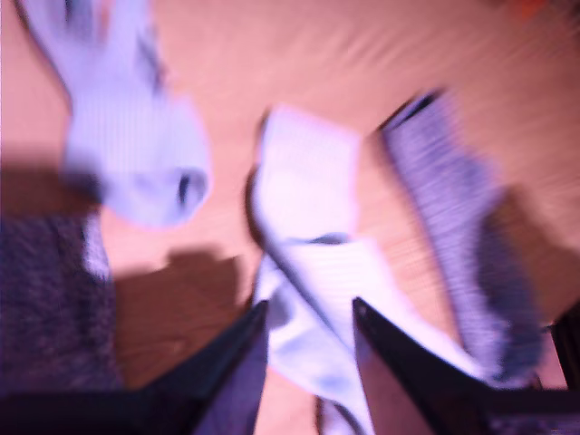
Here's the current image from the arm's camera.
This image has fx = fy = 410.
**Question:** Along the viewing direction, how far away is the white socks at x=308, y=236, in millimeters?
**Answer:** about 234 millimeters

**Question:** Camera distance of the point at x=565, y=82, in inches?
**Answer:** about 19.5 inches

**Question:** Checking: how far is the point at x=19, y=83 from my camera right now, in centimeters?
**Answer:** about 17.4 centimeters

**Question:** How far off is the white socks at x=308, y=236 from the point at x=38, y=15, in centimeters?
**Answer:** about 16.1 centimeters

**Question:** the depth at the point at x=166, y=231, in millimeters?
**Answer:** about 195 millimeters

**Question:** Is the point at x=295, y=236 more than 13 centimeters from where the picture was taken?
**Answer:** yes

